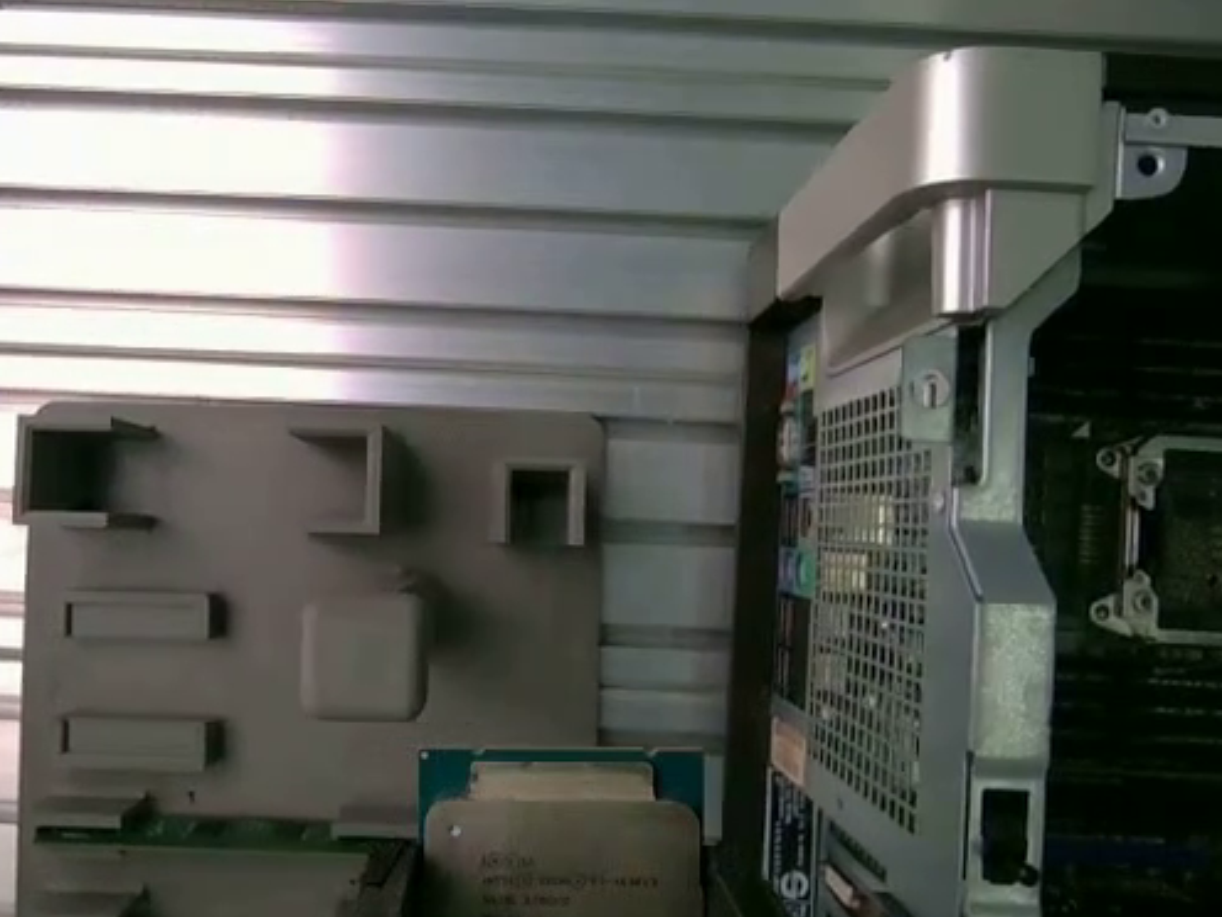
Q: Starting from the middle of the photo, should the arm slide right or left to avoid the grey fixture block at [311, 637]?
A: right
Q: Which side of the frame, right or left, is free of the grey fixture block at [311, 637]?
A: right
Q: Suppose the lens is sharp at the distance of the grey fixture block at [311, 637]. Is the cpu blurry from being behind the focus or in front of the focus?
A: in front of the focus
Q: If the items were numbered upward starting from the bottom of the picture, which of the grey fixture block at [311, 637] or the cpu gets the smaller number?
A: the cpu
